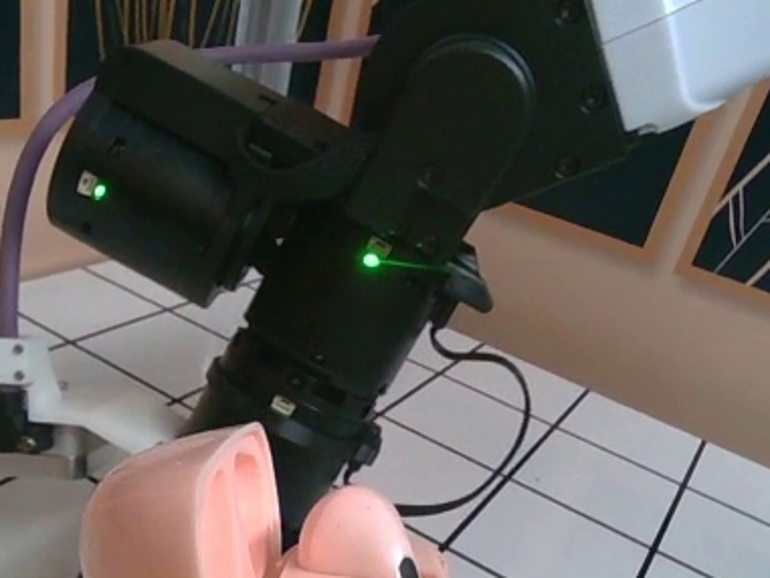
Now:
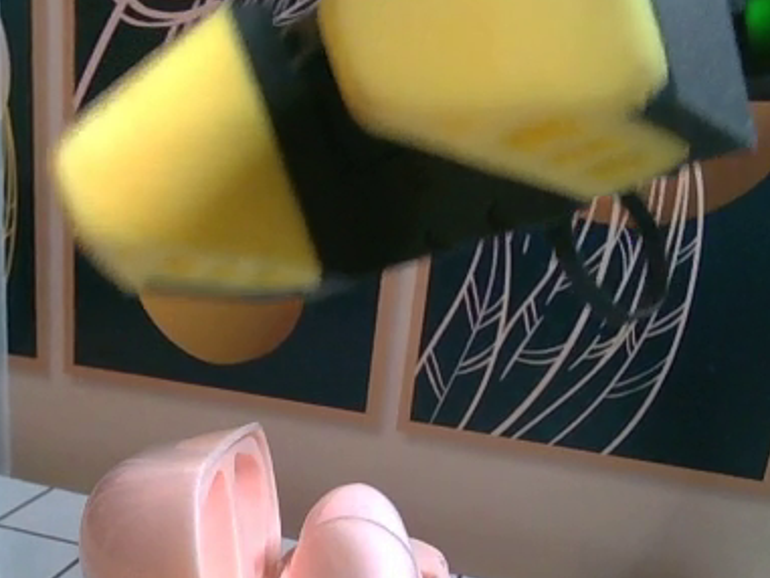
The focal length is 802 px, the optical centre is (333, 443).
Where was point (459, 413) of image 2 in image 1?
[753, 266]
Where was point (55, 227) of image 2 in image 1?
out of view
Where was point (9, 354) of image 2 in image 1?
hidden
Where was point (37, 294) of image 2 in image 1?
[323, 62]
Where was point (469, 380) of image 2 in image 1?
out of view
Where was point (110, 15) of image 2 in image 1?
out of view
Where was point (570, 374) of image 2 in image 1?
out of view
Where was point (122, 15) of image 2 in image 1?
out of view
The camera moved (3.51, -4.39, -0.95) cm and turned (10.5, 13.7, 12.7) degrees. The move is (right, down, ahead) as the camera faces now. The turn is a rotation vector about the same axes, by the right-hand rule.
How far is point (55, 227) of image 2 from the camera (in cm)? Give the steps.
Match in image 1: out of view, so can't triangulate
Estimated depth ≈ 78.0 cm
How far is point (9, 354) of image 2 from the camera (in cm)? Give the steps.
Match in image 1: hidden, so can't triangulate
Estimated depth ≈ 83.3 cm
